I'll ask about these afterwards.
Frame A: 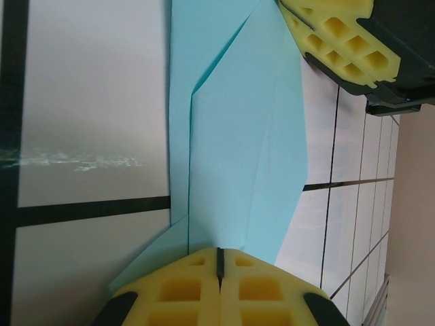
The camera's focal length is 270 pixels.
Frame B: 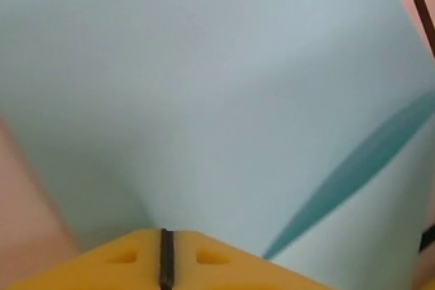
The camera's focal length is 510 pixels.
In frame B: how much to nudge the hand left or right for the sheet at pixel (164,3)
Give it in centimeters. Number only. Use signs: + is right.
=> -0.1
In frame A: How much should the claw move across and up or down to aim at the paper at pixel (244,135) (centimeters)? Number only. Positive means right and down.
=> (+1.0, -3.3)
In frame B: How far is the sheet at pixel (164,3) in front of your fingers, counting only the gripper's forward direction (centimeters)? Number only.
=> 3.6
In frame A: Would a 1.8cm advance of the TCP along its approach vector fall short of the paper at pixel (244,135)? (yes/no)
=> Yes
